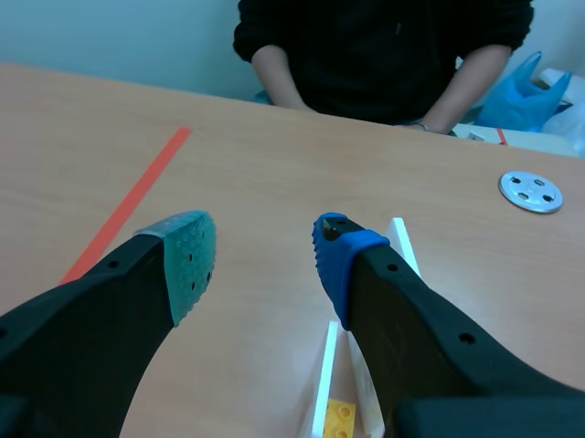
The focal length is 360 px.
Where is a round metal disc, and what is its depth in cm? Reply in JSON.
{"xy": [531, 192], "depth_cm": 47.0}
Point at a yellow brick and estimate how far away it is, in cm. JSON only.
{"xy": [340, 415], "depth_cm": 28.3}
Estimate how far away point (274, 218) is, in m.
0.41
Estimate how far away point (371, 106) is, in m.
0.73
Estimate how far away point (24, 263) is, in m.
0.35
